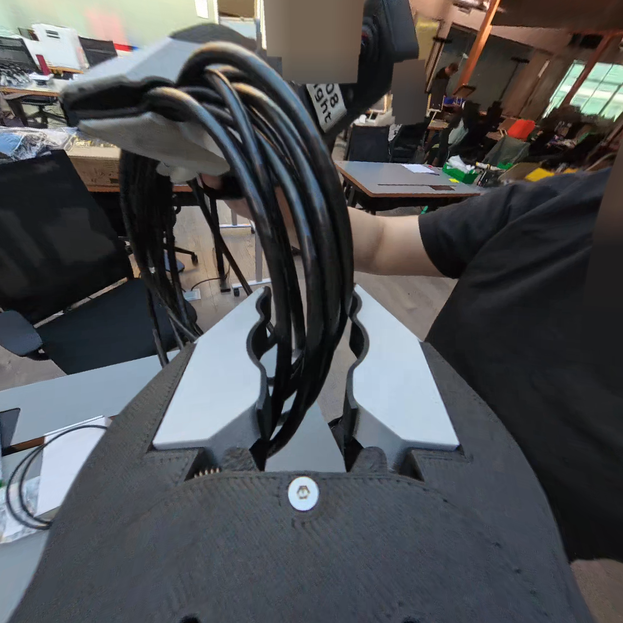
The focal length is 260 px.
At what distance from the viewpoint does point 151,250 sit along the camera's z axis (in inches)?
6.51

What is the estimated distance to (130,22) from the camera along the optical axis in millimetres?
4858

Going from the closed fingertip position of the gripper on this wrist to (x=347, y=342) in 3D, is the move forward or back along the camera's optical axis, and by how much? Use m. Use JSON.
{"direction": "forward", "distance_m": 1.749}

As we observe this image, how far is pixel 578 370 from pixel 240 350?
38.7cm

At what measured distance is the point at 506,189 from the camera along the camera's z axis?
0.378m

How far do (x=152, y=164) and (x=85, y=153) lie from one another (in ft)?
5.114

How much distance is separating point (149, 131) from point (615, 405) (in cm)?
43.8

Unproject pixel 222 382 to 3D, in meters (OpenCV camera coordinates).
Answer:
(-0.027, 0.021, 0.078)

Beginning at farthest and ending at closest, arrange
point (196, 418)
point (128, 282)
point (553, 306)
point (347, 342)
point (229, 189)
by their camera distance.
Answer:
point (347, 342)
point (128, 282)
point (553, 306)
point (229, 189)
point (196, 418)

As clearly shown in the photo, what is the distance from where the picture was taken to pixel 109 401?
2.206 feet

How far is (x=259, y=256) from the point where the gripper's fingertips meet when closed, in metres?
1.863

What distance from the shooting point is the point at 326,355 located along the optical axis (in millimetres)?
117

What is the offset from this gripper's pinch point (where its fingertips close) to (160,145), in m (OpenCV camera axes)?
(-0.066, -0.059, -0.037)

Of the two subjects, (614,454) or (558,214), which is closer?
(614,454)

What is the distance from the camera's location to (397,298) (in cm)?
233.1

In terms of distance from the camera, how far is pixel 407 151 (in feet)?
13.357

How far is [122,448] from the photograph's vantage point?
0.202ft

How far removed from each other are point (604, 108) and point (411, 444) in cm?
801.8

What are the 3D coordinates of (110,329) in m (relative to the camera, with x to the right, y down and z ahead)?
(-0.842, 0.076, 1.096)

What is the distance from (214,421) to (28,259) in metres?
1.364

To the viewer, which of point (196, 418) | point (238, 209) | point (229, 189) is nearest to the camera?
point (196, 418)

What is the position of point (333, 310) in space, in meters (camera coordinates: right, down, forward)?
(0.009, 0.000, 0.108)

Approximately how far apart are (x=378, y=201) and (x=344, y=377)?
5.427 ft

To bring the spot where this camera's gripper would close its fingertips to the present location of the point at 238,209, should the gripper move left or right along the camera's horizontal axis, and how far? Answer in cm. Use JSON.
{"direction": "left", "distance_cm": 7.2}

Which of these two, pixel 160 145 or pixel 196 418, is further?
pixel 160 145

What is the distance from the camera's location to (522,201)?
358 mm

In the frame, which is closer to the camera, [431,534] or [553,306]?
[431,534]
